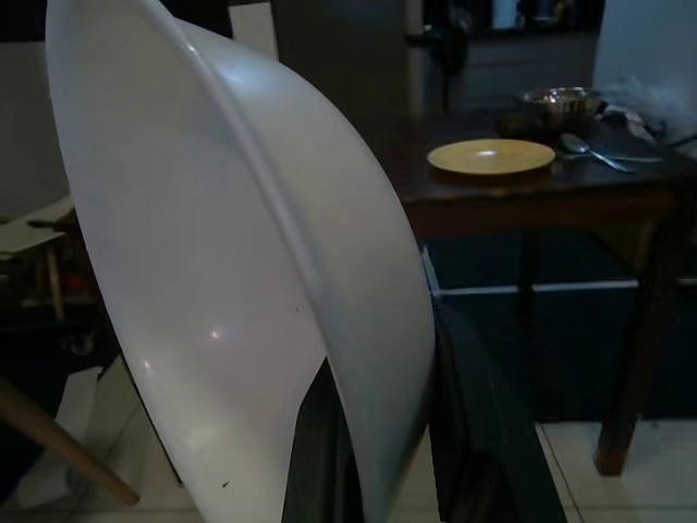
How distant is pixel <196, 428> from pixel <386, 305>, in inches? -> 5.4 inches
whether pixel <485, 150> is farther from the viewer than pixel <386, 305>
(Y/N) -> Y
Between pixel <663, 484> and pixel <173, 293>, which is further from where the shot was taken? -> pixel <663, 484>
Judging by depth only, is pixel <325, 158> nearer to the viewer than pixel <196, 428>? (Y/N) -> Y
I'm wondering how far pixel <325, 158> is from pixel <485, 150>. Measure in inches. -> 28.4 inches
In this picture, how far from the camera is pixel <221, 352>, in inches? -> 7.2 inches
